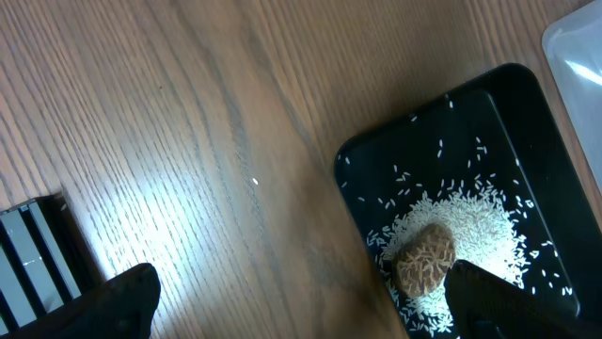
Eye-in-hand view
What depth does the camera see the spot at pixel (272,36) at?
25.7 cm.
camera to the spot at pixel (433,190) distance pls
27.5 cm.
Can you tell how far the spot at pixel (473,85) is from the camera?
25.9 cm.
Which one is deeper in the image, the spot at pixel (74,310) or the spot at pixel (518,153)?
The spot at pixel (518,153).
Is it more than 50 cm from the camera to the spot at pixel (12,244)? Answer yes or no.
No.
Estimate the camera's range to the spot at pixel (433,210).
27.4 cm.
